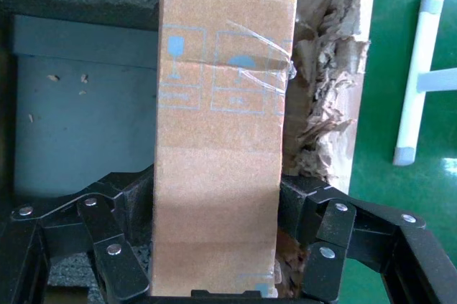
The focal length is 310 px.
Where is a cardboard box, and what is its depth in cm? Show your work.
Location: (227, 12)
Edge pixels: (157, 133), (281, 137)
Apparent size = sqrt((281 - 157)^2 + (137 - 133)^2) = 124 px
Physical size: about 4.9 cm
Distance = focal length * physical size / apparent size = 310 * 4.9 / 124 = 12.2 cm
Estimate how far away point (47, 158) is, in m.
0.368
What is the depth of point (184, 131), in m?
0.123
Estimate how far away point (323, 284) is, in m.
0.076
